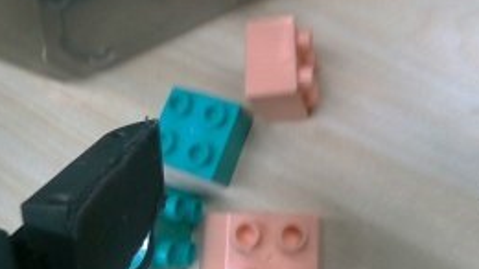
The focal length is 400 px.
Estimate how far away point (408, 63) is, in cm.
17.1
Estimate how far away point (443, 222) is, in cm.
14.9
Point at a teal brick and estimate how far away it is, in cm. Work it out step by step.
Location: (205, 122)
Edges: (161, 120), (243, 148)
Size in pixels = sqrt((243 - 161)^2 + (148 - 120)^2) = 87 px
Real size ≈ 3.5 cm
Depth = focal length * real size / size in pixels = 400 * 3.5 / 87 = 16.1 cm
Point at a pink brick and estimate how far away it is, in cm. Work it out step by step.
Location: (260, 264)
Edges: (201, 262), (319, 262)
Size in pixels = 319 - 201 = 118 px
Real size ≈ 4.2 cm
Depth = focal length * real size / size in pixels = 400 * 4.2 / 118 = 14.2 cm
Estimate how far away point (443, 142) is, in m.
0.16
